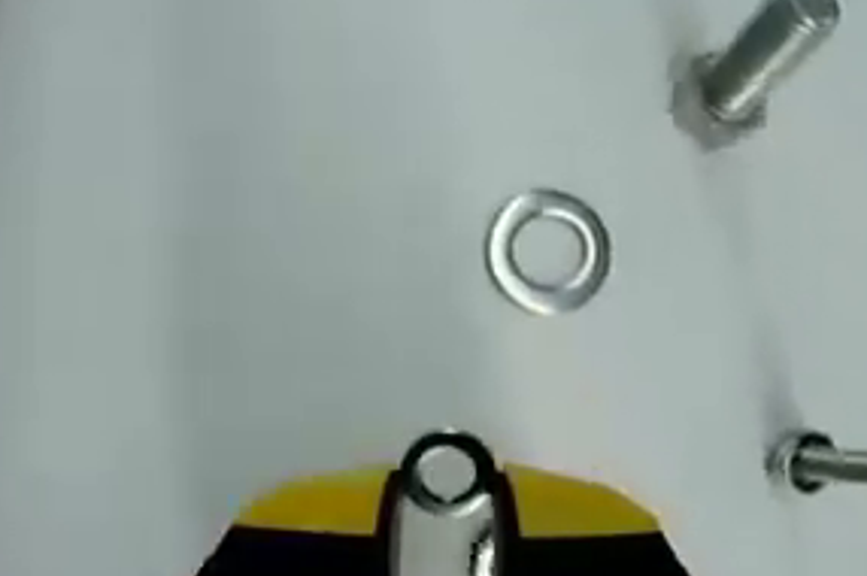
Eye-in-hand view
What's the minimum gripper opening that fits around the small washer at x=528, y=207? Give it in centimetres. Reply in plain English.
I'd put it at 3.5 centimetres.
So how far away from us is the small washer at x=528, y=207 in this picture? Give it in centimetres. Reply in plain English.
That's 18.0 centimetres.
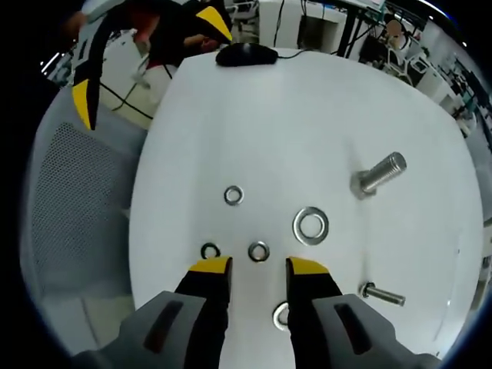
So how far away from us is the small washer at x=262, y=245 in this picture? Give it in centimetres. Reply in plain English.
That's 13.5 centimetres.
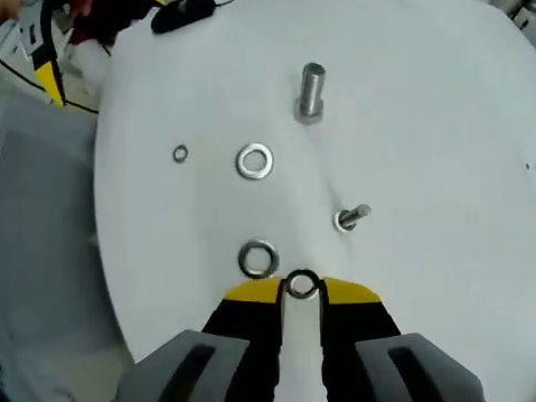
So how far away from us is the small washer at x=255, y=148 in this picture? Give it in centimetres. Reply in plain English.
That's 22.3 centimetres.
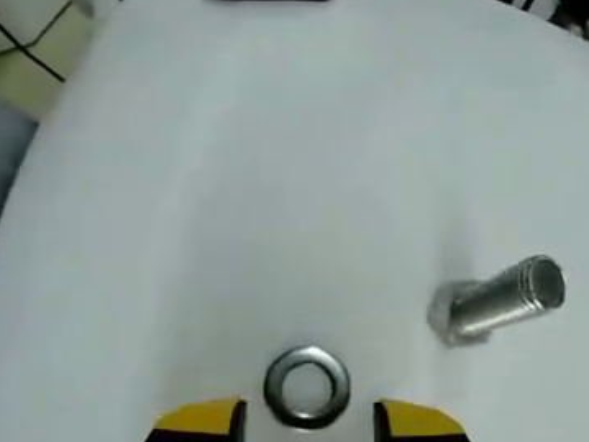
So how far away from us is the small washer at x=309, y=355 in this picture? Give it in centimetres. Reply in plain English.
That's 13.7 centimetres.
